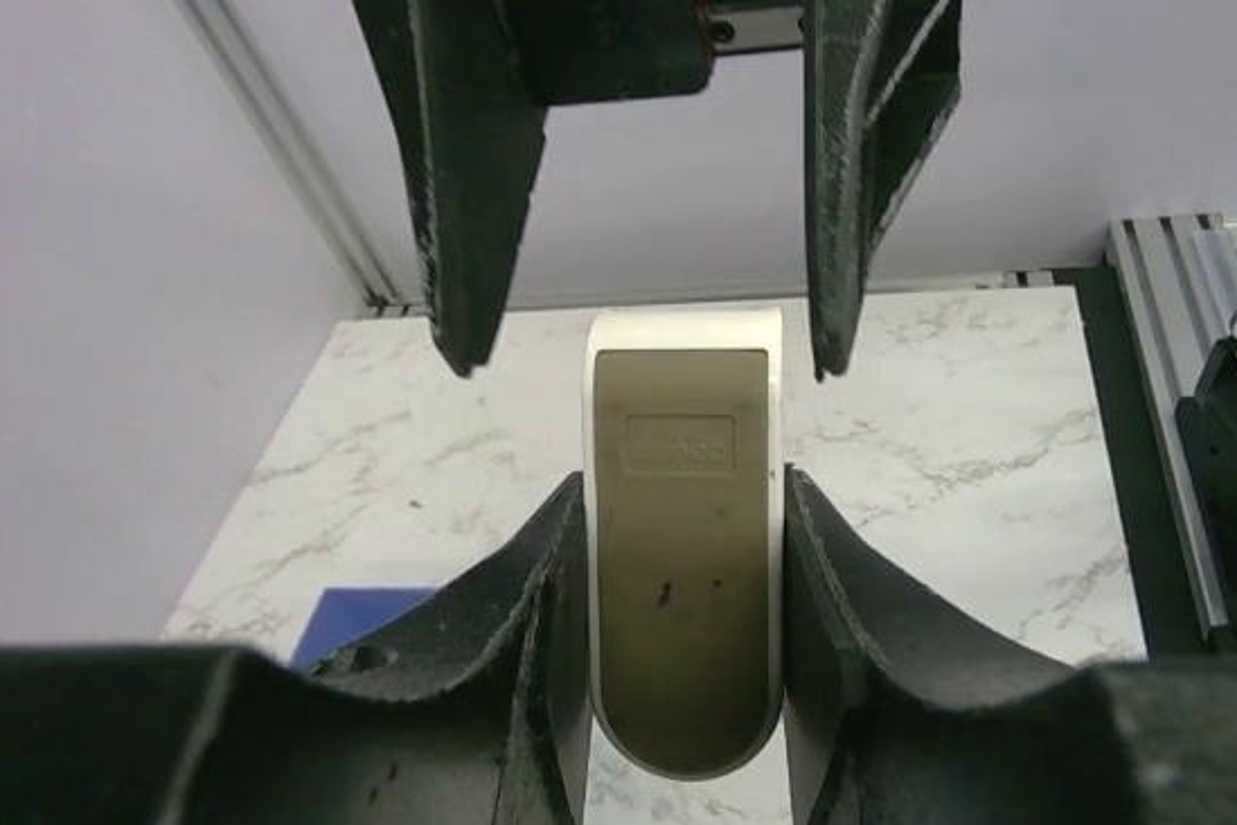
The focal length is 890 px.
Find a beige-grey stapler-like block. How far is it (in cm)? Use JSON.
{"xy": [683, 384], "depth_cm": 11.8}
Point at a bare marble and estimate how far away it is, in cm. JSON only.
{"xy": [954, 445], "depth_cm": 64.9}
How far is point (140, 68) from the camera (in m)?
0.67
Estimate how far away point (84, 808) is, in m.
0.03
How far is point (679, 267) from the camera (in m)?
0.88
